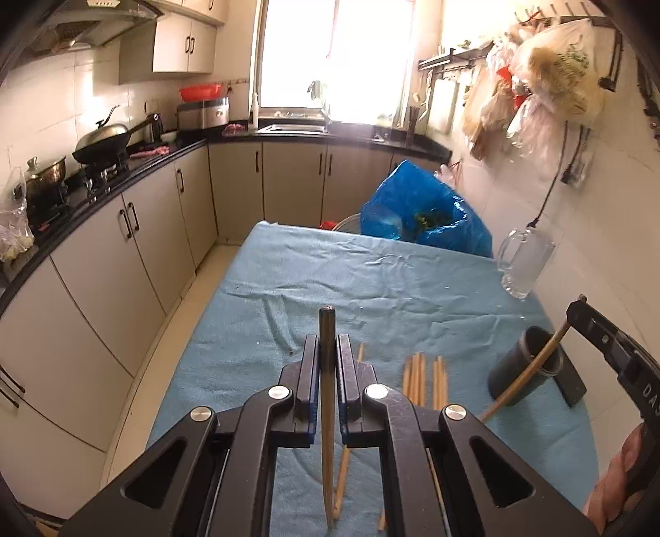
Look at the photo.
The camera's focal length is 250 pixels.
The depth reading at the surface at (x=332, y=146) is one hundred twenty-eight centimetres.
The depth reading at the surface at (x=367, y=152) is one hundred twenty-nine centimetres.
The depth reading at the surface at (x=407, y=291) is forty-four centimetres.
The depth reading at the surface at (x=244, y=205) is one hundred fifty-four centimetres.
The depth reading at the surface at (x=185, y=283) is one hundred thirty-two centimetres.
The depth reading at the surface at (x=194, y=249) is one hundred thirty-nine centimetres.
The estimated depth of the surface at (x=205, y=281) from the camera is one hundred forty-five centimetres.
